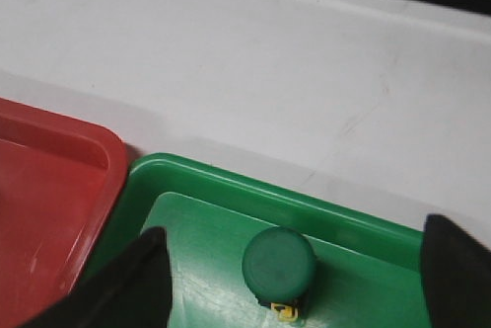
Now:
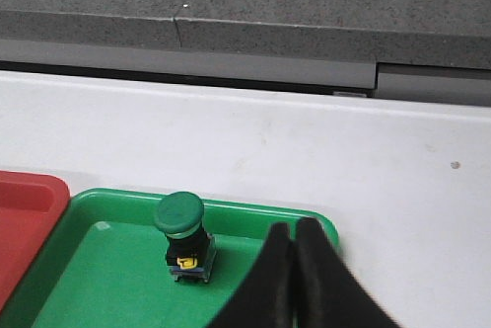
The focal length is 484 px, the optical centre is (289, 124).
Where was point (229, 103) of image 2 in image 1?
[338, 13]
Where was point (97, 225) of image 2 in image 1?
[165, 196]
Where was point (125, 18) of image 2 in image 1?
out of view
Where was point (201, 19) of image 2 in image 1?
out of view
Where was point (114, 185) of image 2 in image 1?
[183, 134]
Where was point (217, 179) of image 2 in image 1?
[319, 146]
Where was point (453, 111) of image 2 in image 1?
out of view
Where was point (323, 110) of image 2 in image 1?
[479, 42]
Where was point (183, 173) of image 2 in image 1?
[273, 128]
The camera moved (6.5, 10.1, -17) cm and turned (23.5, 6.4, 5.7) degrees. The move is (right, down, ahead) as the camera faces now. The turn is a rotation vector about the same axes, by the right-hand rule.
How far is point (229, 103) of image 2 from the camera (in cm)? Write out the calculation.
In image 1: (338, 13)
Lens distortion: small
Corrected for the turn = (338, 13) rotated by (-23.5, -6.4, -5.7) degrees = (282, 213)
Disparity in y = 213 − 103 = 110 px
Pixels from centre = 213 − 124 = 89 px
Depth = (focal length × move down − pixels from centre × move ahead) / disparity = (484 × 10.1 − 89 × (-17)) / 110 = (4888.4 − (-1513)) / 110 = 6401.4 / 110 = 58.2 cm
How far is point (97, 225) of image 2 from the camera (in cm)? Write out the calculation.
In image 1: (165, 196)
Lens distortion: small
Corrected for the turn = (165, 196) rotated by (-23.5, -6.4, -5.7) degrees = (98, 453)
Disparity in y = 453 − 225 = 228 px
Pixels from centre = 453 − 124 = 329 px
Depth = (focal length × move down − pixels from centre × move ahead) / disparity = (484 × 10.1 − 329 × (-17)) / 228 = (4888.4 − (-5593)) / 228 = 10481.4 / 228 = 46.0 cm
